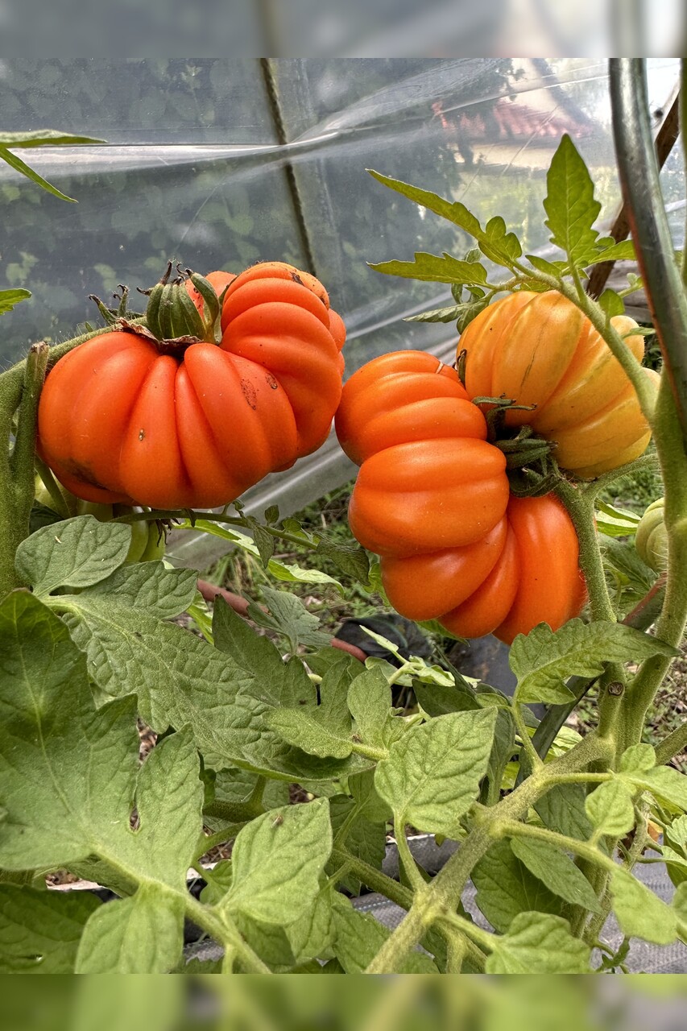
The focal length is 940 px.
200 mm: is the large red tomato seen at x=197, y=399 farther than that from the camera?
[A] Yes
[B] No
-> A
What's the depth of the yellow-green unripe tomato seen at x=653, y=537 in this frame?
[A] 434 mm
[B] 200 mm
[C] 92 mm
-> A
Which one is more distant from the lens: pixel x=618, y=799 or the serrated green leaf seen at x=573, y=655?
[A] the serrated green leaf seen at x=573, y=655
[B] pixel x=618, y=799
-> A
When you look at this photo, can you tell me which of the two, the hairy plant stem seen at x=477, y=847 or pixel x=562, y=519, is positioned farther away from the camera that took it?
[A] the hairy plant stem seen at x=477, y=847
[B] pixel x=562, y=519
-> B
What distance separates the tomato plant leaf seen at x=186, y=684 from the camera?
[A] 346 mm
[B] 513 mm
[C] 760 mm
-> A
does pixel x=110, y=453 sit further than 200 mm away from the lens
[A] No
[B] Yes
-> B
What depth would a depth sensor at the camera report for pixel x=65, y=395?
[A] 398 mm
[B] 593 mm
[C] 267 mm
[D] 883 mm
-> A
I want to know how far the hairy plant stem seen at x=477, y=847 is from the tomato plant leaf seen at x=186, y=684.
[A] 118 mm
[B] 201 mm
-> A
